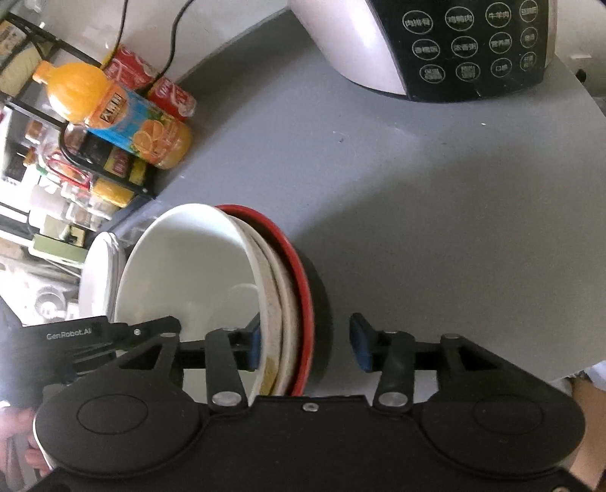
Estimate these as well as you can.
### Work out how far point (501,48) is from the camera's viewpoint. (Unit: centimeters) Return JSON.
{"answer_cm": 12.0}

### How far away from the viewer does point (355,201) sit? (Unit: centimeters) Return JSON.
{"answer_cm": 23.1}

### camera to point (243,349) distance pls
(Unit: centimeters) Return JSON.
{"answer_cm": 9.6}

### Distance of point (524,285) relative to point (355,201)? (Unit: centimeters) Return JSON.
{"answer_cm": 14.9}

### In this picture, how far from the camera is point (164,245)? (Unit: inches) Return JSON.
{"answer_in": 6.9}

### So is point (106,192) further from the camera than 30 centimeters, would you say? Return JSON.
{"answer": true}

